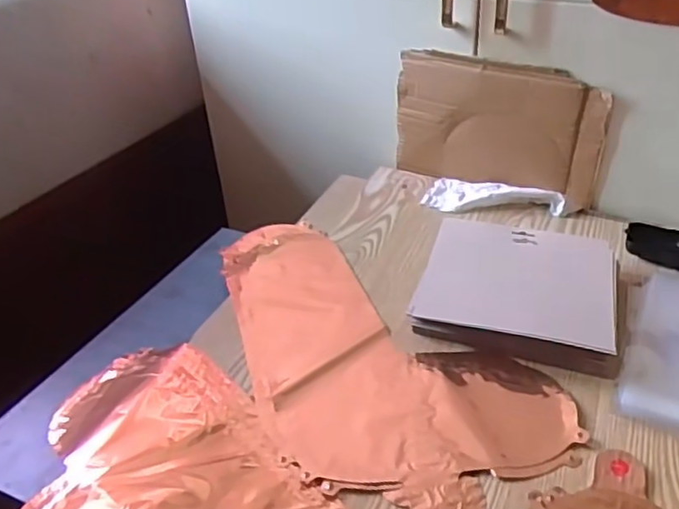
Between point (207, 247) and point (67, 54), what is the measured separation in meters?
0.49

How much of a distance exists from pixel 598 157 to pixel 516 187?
4.46 inches

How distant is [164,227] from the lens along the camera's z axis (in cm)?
120.2

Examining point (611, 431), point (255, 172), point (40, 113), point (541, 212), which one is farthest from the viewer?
point (255, 172)

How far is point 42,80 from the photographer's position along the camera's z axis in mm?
1055

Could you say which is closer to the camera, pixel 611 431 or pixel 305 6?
pixel 611 431

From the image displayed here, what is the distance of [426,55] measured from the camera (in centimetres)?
82.5

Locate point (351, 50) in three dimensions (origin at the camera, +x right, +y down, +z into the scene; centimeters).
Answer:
(2.4, -39.7, 120.5)

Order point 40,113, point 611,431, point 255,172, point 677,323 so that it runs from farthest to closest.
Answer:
point 255,172
point 40,113
point 677,323
point 611,431

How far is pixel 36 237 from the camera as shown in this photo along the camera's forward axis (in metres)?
0.98

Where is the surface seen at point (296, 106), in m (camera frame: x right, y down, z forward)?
(-0.081, -0.285, 1.205)

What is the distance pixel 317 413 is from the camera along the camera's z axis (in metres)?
0.58

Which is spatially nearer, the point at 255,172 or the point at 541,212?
the point at 541,212

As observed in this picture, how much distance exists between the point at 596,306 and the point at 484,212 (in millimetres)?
251

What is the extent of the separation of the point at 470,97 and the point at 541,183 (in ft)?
0.51

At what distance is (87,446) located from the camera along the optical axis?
1.914ft

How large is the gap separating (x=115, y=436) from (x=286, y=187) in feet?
2.41

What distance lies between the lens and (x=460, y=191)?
863 millimetres

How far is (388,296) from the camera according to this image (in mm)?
709

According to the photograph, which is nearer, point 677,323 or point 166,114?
point 677,323

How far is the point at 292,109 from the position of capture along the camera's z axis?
1.21 m

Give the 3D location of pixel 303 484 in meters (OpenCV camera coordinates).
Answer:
(-0.027, 0.184, 0.516)

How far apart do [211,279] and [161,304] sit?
0.221ft
